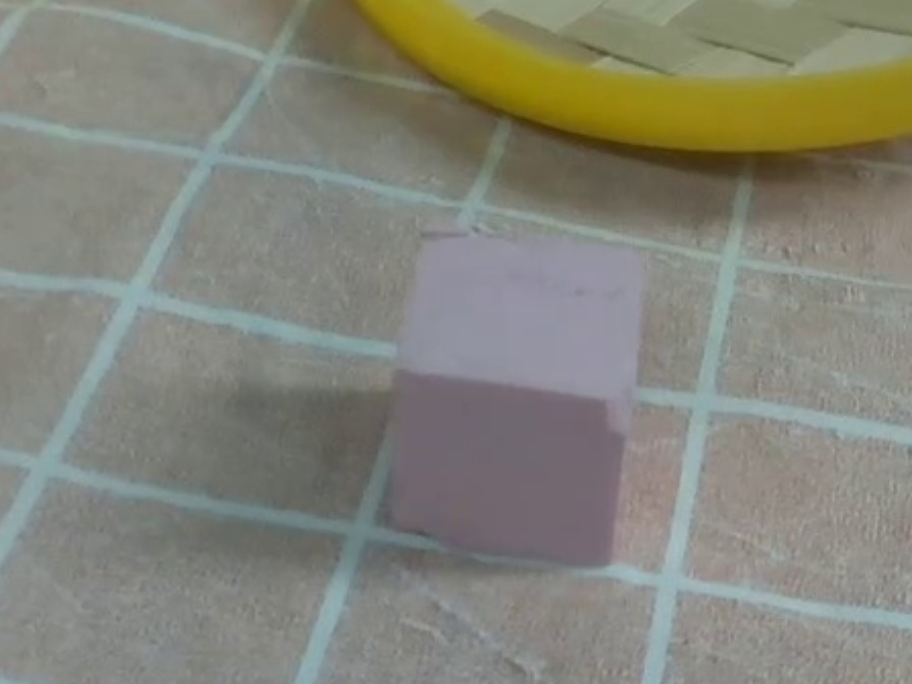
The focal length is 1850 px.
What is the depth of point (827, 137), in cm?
33.6
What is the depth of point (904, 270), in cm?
34.3
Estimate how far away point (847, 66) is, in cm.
34.9
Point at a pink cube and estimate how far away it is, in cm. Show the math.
Location: (515, 382)
Endpoints: (494, 554), (533, 242)
Apparent span = sqrt((533 - 494)^2 + (554 - 242)^2) = 314 px
Real span ≈ 4.8 cm
Distance = focal length * real span / apparent span = 1850 * 4.8 / 314 = 28.3 cm
